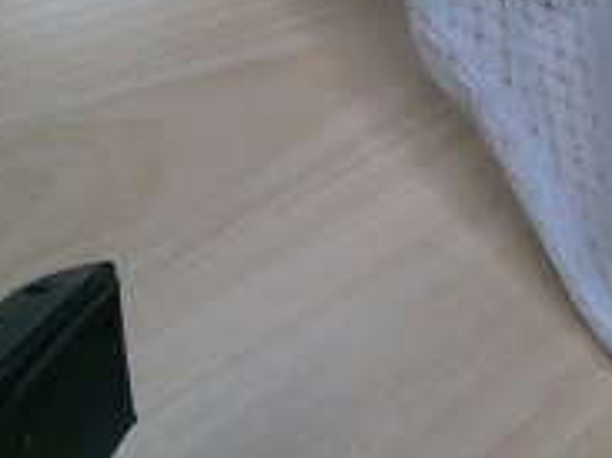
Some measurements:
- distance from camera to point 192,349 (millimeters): 155
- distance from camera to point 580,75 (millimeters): 202
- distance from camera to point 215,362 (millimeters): 154
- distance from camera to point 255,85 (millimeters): 194
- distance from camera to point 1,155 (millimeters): 172
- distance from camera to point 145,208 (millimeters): 170
